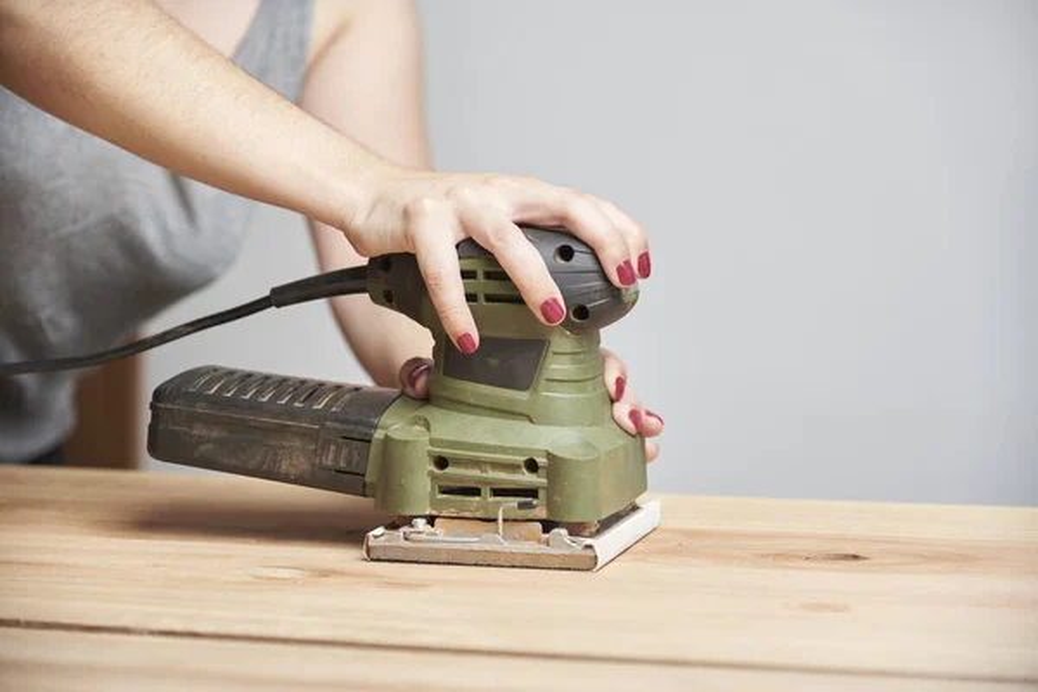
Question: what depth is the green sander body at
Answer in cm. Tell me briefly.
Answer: Looks like 88.7 cm.

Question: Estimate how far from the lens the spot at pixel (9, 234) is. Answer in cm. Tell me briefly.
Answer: 113.4 cm, roughly.

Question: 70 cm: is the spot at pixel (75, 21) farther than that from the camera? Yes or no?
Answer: yes

